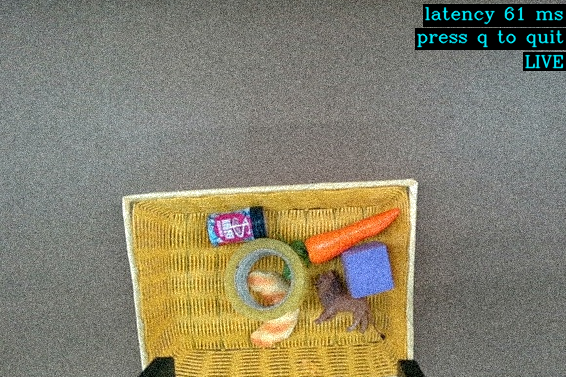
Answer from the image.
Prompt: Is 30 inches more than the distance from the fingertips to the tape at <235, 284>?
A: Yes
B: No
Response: A

